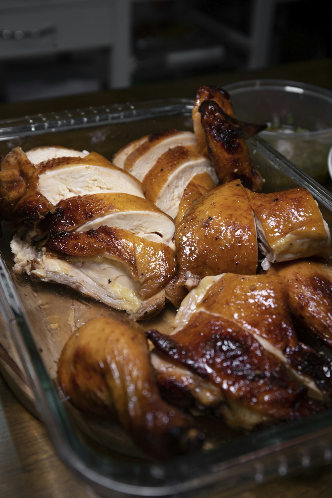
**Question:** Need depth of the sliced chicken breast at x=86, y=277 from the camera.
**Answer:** Its depth is about 569 millimetres.

